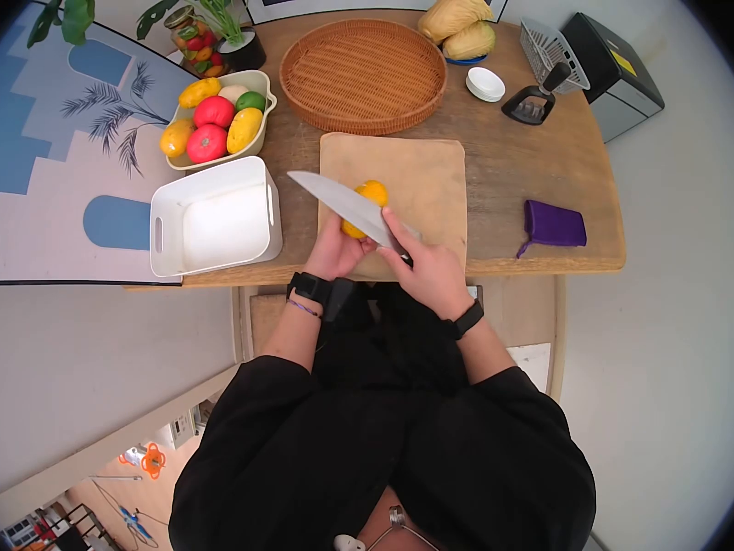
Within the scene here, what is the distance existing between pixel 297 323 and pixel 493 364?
0.934 feet

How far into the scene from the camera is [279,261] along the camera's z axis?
49.8cm

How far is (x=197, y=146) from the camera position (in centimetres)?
39.6

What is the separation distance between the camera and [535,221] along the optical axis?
1.544 feet

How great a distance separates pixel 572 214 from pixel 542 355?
3.730 feet

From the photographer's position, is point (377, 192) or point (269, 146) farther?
point (269, 146)

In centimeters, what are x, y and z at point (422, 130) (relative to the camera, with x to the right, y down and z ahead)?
(11.4, -29.4, 50.9)

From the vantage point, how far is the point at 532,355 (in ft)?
4.230

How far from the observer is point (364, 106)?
500 mm

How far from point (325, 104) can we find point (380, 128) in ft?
0.439

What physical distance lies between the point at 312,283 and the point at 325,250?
0.169 feet

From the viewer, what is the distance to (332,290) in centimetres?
41.7

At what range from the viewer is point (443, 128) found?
509mm

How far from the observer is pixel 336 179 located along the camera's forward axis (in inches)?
18.68

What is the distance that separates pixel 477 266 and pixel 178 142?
59.8cm

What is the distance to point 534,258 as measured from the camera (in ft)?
1.620

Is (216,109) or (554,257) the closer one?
(216,109)

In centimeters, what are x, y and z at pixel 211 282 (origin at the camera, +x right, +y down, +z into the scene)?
(-30.0, 1.2, 48.5)

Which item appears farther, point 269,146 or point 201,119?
point 269,146

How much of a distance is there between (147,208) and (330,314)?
0.397 metres

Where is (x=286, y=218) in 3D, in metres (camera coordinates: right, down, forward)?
(-0.146, -0.105, 0.495)
